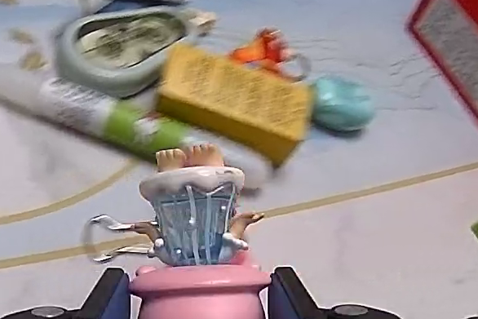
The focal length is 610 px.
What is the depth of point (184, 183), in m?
0.150
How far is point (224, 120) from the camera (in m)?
0.289
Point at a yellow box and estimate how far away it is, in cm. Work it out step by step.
Pixel: (229, 99)
Edges: (161, 79), (306, 130)
Size in the image = √((306 − 161)² + (130 − 79)²) = 154 px
True size ≈ 7.4 cm
Distance = focal length × true size / size in the image = 610 × 7.4 / 154 = 29.3 cm
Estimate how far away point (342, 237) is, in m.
0.296
